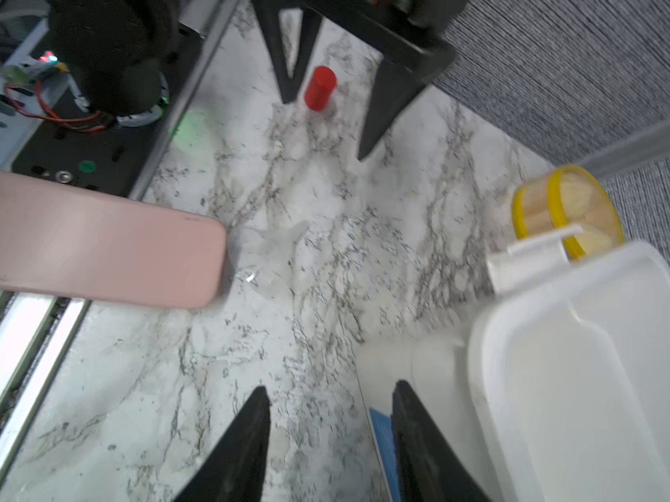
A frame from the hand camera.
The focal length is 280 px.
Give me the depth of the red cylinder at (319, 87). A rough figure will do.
It's about 31 cm away.

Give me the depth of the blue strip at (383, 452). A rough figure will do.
It's about 25 cm away.

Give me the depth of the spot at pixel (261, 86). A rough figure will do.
It's about 31 cm away.

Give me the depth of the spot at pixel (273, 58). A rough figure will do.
It's about 18 cm away.

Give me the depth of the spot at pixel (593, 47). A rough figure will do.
It's about 44 cm away.

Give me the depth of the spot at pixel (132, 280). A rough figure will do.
It's about 19 cm away.

